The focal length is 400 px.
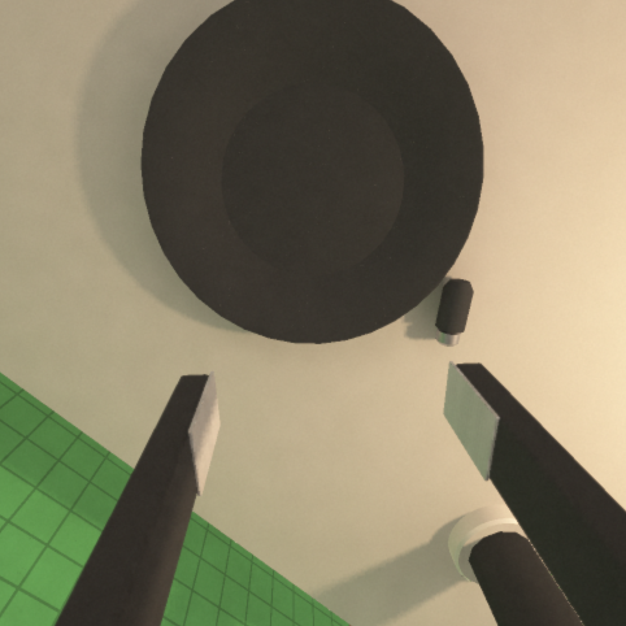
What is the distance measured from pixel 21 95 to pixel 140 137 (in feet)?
0.264

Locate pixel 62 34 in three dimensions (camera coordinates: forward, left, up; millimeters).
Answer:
(259, 163, 181)

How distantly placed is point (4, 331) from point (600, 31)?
1.617 ft

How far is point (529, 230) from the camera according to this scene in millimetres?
315

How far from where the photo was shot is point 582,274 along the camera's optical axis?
1.079ft

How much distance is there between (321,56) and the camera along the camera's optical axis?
263 millimetres

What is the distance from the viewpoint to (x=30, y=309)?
31.7cm

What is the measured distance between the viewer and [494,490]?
39.7cm

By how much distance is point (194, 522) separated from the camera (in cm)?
66.7

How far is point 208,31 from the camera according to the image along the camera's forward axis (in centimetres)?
24.3

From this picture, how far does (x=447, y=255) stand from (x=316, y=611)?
0.756m

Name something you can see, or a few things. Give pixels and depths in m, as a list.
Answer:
- plate [312,161]: 0.288 m
- plug [453,311]: 0.310 m

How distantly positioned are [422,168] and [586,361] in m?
0.229

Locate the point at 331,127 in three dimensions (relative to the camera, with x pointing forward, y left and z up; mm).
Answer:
(281, -13, 130)

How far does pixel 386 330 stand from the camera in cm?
33.7

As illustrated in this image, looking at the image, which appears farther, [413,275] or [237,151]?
[413,275]
